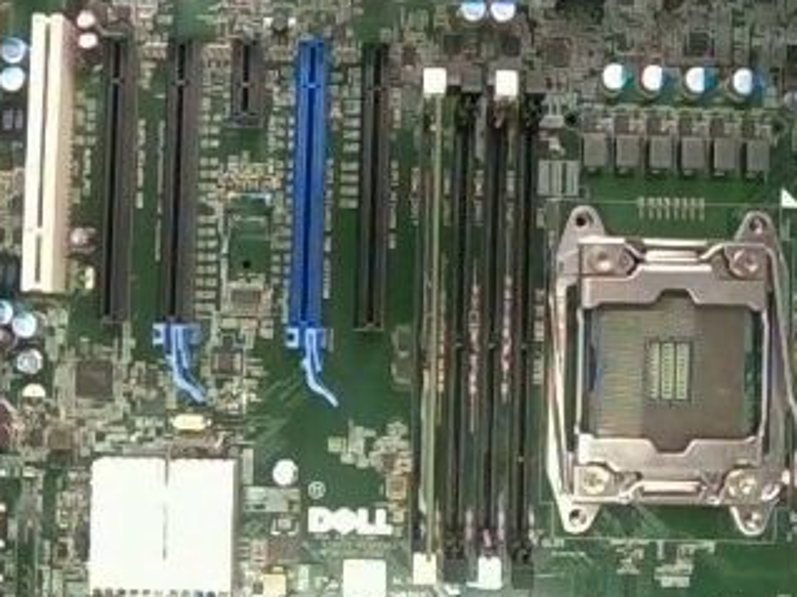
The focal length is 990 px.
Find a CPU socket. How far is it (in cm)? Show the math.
Position in the image: (672, 407)
Endpoints: (671, 242), (671, 505)
Apparent size = 505 - 242 = 263 px
Physical size ≈ 8.3 cm
Depth = focal length × physical size / apparent size = 990 × 8.3 / 263 = 31.2 cm
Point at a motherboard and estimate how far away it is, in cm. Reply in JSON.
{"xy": [467, 277], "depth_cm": 31.5}
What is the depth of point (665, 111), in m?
0.32
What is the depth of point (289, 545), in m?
0.31
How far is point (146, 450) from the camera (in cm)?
31.4
